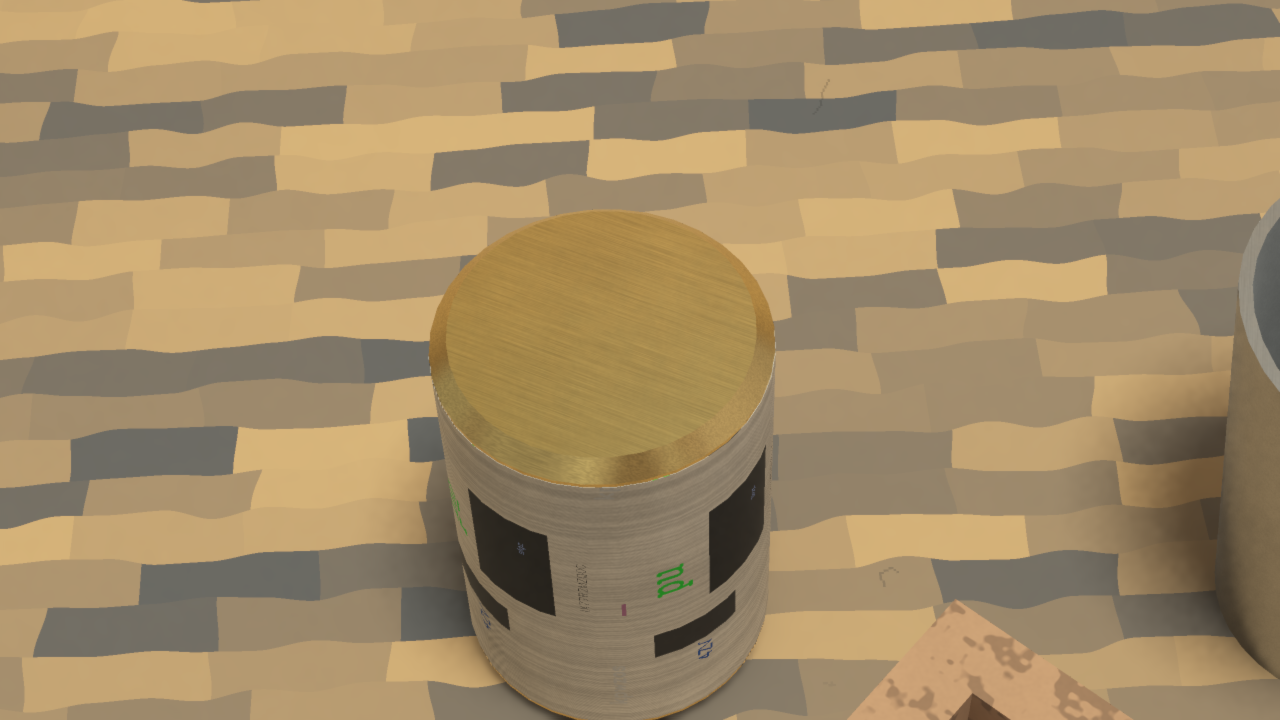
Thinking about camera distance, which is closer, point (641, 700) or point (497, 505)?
point (497, 505)

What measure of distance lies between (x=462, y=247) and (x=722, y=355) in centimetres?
17.9

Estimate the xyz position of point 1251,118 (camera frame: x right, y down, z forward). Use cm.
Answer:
(17.6, -7.0, 67.6)

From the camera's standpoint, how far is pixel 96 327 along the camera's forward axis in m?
0.64

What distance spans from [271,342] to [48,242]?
0.08m

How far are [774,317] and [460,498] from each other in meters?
0.15

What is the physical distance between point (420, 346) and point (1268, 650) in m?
0.23

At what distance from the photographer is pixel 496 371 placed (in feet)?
1.61

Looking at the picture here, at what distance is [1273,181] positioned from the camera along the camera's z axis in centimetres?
66.2

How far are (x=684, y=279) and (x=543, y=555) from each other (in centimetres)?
6.7

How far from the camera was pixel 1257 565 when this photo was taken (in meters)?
0.54

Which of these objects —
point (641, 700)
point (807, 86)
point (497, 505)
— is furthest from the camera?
point (807, 86)

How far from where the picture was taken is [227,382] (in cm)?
62.9

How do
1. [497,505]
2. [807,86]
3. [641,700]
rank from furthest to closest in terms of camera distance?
[807,86], [641,700], [497,505]

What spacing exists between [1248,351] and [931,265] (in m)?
0.17

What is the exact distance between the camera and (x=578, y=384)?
489 mm

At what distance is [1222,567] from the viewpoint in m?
0.57

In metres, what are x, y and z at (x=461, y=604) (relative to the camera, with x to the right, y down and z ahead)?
(-0.045, 0.061, 0.586)

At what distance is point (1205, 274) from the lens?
64.2 centimetres

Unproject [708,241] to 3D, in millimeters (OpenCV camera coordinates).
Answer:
(15, -26, 512)

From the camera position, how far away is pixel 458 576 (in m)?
0.59

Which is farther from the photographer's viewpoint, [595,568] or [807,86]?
[807,86]
